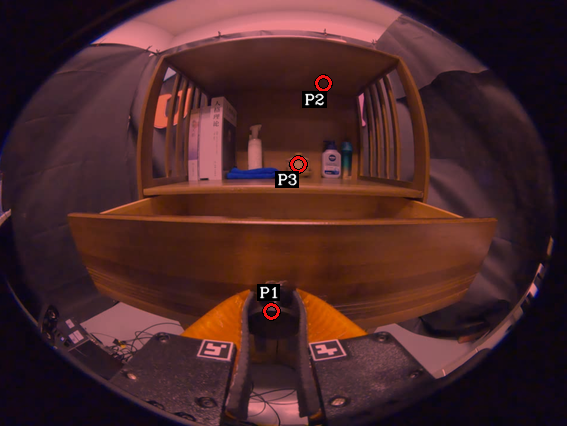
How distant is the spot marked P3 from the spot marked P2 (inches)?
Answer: 13.6
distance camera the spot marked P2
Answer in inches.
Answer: 18.5
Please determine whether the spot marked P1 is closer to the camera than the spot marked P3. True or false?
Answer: True.
